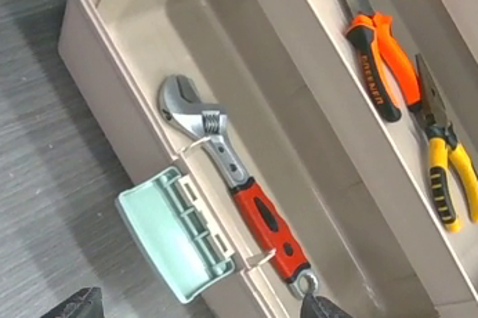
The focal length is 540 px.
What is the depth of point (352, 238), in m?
0.580
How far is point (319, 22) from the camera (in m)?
0.410
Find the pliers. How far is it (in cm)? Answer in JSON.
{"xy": [369, 32], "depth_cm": 46.6}
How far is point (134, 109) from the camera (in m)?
0.401
